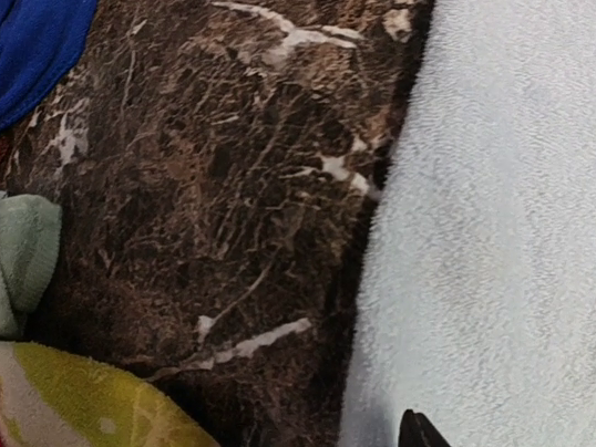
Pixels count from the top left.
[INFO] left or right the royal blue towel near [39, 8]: left
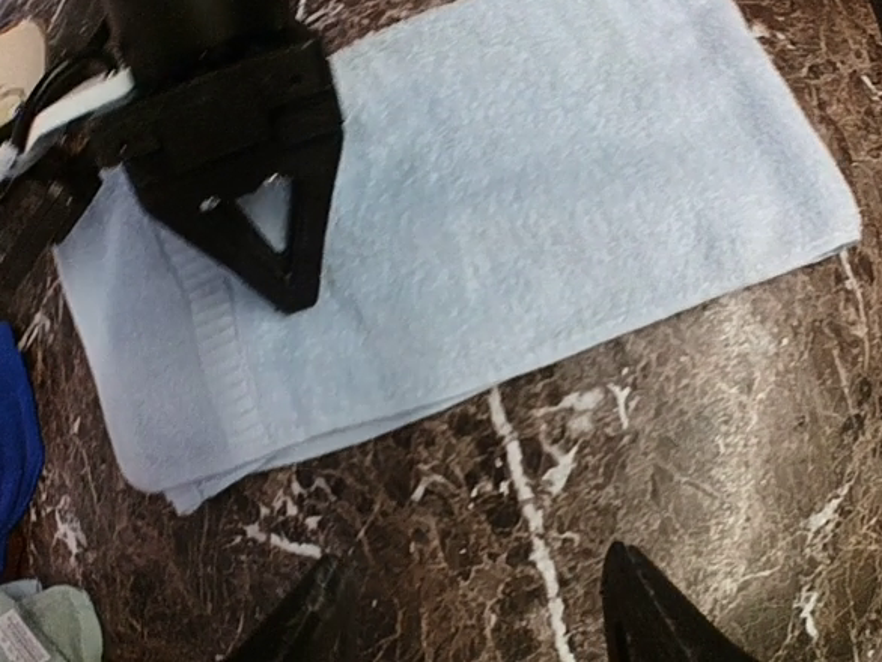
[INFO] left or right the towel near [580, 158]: right
